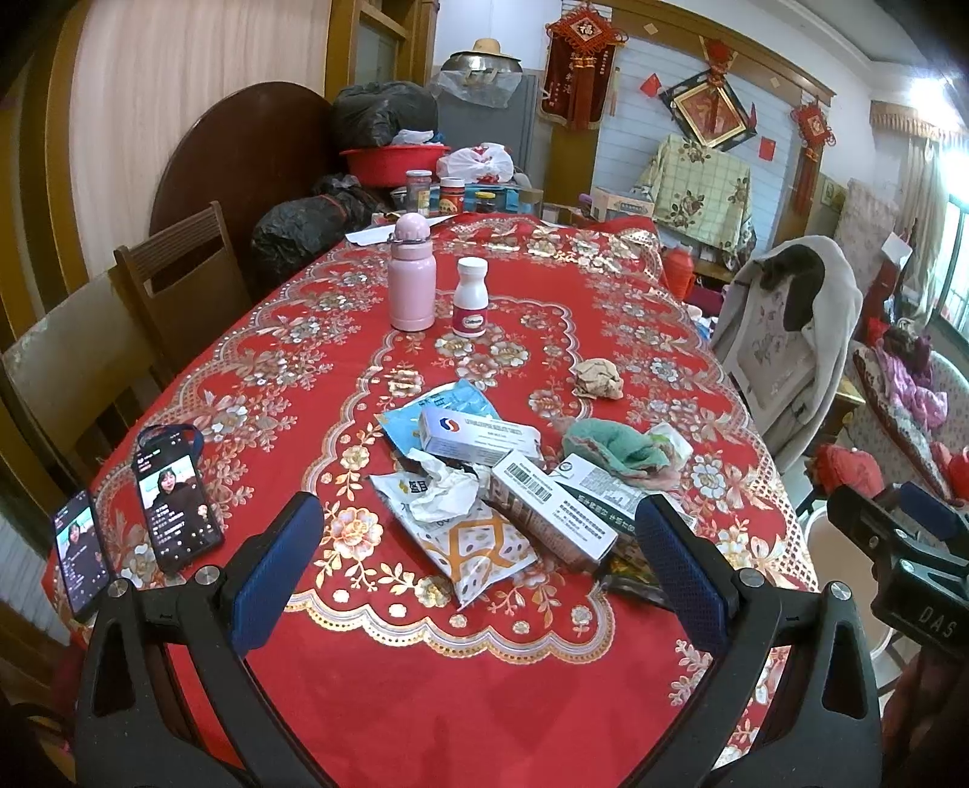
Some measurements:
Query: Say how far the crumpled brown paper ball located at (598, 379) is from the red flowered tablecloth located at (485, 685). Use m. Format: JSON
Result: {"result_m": 0.335}
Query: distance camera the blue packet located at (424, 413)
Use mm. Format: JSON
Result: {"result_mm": 314}
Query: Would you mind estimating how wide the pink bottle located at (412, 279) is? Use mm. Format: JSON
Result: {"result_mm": 66}
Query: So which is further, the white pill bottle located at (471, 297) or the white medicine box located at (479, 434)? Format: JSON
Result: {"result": "white pill bottle"}
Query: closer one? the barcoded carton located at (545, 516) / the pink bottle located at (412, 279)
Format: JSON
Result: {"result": "barcoded carton"}
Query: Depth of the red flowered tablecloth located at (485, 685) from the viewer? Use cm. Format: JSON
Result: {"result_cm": 19.4}
